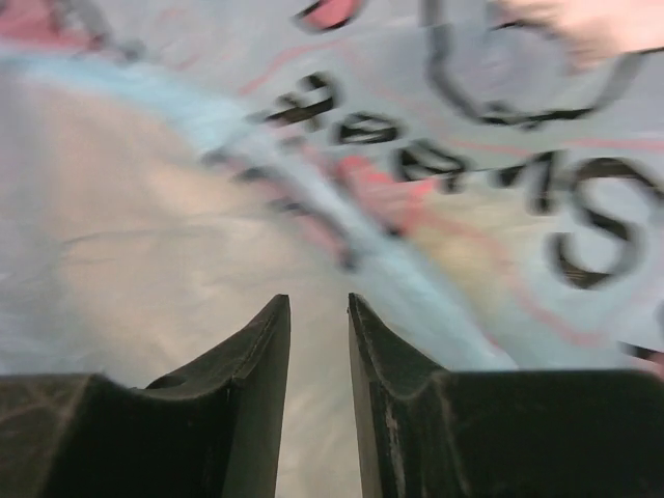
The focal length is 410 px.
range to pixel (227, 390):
68 mm
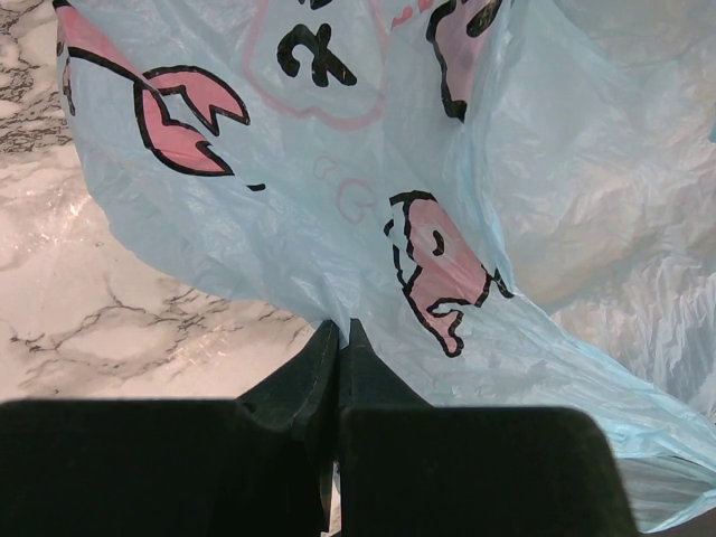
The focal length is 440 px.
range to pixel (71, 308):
225 mm
